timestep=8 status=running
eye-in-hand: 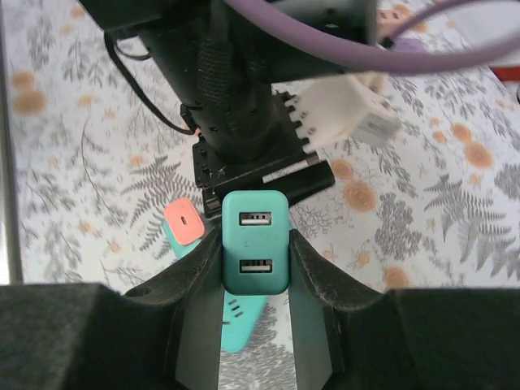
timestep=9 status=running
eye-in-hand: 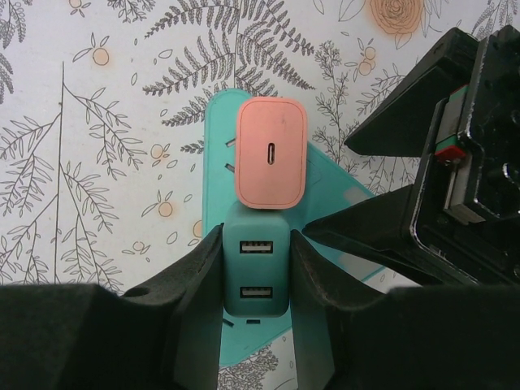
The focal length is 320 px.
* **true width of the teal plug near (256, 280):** 0.02 metres
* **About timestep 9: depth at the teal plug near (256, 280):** 0.12 metres
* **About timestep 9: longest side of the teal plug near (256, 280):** 0.04 metres
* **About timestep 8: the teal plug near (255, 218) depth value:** 0.12 metres
